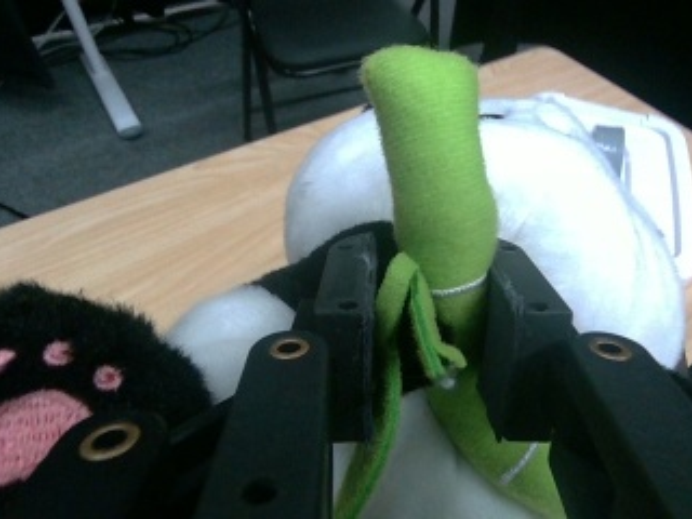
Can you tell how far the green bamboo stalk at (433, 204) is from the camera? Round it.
8 centimetres

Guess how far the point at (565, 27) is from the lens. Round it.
120 centimetres

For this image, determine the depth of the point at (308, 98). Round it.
149 centimetres

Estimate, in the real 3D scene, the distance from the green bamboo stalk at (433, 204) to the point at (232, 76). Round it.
173 centimetres

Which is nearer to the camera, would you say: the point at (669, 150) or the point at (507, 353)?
the point at (507, 353)

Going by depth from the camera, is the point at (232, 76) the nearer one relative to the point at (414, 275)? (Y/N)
N

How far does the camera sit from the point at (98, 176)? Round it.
132 centimetres

